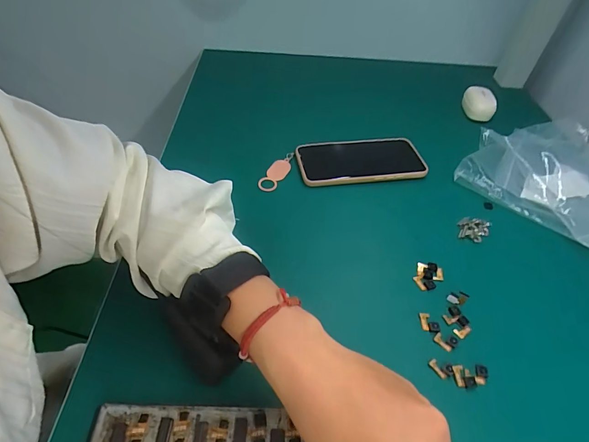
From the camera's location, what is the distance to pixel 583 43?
724mm

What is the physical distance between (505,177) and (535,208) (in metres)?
0.053

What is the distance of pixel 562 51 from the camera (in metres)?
0.745

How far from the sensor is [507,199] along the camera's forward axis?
45.6 centimetres

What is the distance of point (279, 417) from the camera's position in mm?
274

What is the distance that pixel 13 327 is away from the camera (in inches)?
9.40

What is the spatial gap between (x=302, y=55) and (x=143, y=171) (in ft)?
1.558

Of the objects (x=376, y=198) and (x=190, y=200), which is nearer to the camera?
(x=190, y=200)

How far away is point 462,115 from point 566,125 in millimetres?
146

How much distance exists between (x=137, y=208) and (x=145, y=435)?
16.4 cm

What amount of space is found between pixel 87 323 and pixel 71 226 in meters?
0.341

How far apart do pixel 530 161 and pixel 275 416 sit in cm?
48.6

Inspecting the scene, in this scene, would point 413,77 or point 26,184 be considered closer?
point 26,184

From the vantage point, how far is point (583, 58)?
742 mm

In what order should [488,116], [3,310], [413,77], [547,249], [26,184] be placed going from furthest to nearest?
[413,77] → [488,116] → [547,249] → [3,310] → [26,184]

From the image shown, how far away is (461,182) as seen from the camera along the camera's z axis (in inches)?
18.75

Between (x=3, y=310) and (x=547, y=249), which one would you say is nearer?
(x=3, y=310)

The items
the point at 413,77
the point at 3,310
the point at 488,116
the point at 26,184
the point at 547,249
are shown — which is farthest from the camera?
the point at 413,77

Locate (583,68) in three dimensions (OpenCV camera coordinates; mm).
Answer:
(573, -303, 756)

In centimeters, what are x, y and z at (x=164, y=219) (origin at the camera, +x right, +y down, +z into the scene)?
(-9.1, -0.1, 24.9)

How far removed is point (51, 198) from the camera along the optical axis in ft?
0.715

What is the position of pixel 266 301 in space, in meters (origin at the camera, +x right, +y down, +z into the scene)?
(-0.019, 0.053, 0.237)

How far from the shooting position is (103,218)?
0.257m
